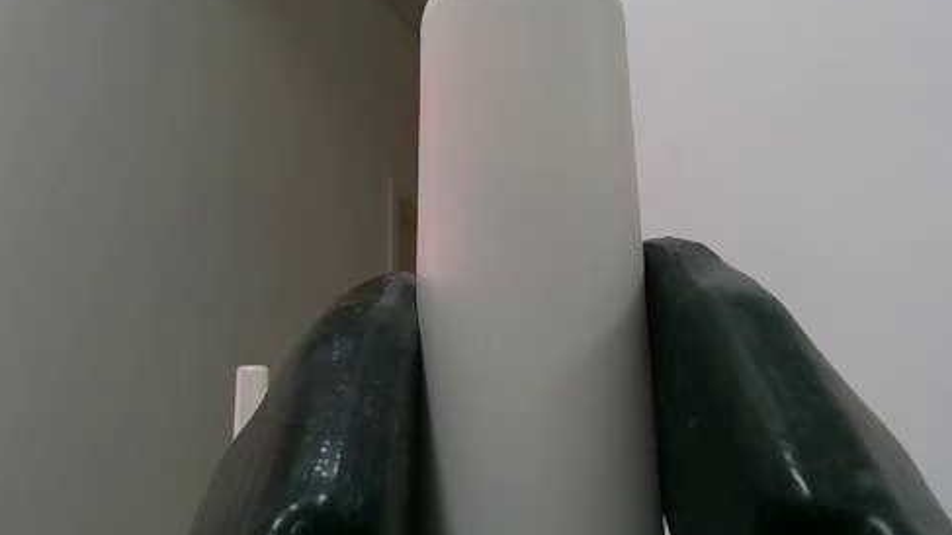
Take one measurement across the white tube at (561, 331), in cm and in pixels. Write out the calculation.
Actual size ≈ 2.3 cm
Endpoints: (423, 339), (644, 327)
Apparent size = √((644 - 423)² + (339 - 327)²) = 221 px
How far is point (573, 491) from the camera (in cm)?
7.6
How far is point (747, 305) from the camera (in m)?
0.072
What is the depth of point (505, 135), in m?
0.085
